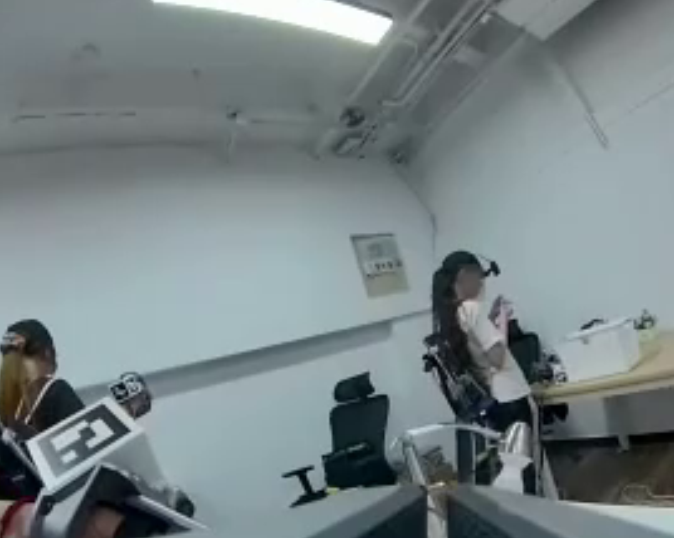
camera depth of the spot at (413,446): 0.50 metres.
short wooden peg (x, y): Short wooden peg not visible.
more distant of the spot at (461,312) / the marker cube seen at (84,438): The spot at (461,312).
